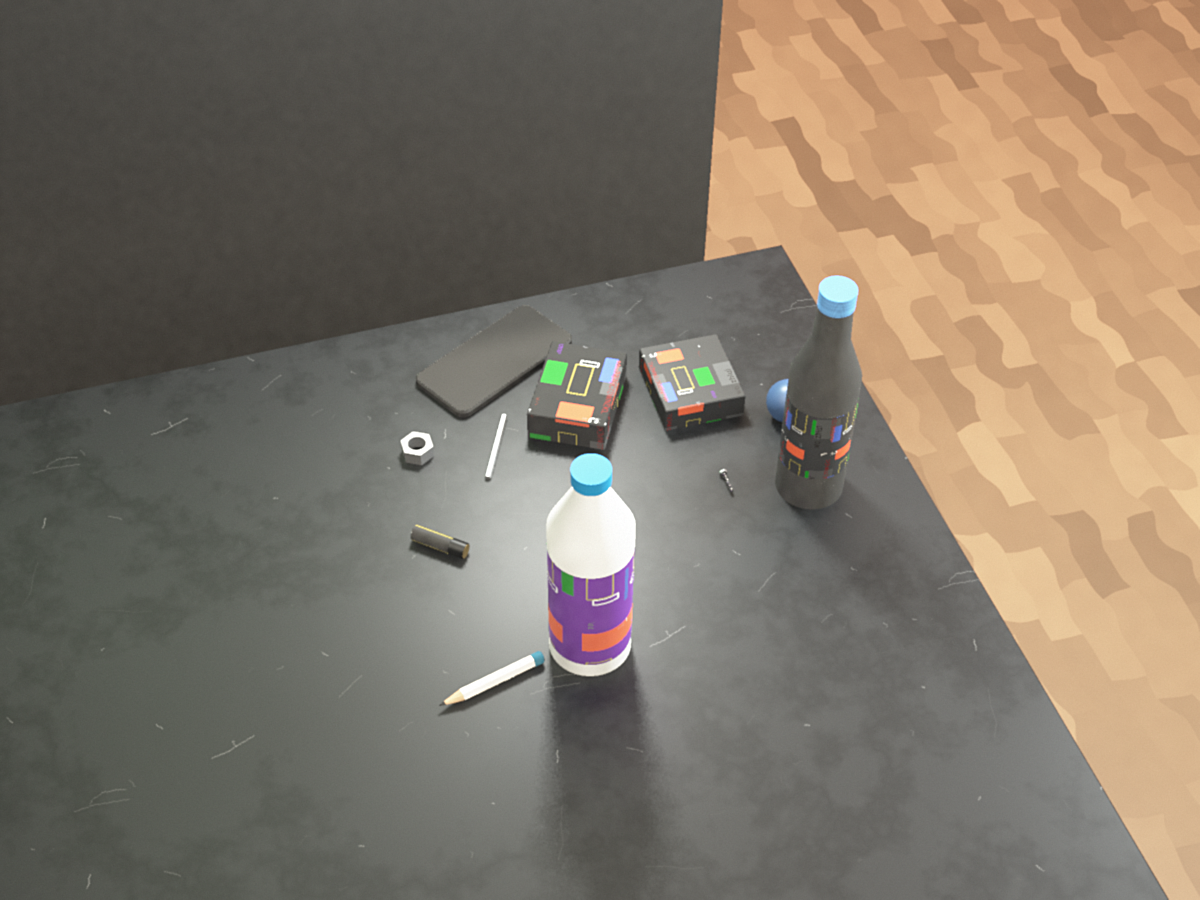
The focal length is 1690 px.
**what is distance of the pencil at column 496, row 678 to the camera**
Maybe 4.4 ft.

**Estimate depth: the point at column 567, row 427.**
The camera is 4.9 ft from the point at column 567, row 427.

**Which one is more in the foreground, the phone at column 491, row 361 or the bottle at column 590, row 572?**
The bottle.

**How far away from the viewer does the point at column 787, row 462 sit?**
It's 4.7 ft away.

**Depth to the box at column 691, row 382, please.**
About 5.0 ft.

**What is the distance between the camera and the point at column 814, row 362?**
I'd estimate 4.5 ft.

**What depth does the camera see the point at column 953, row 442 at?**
Its depth is about 8.8 ft.

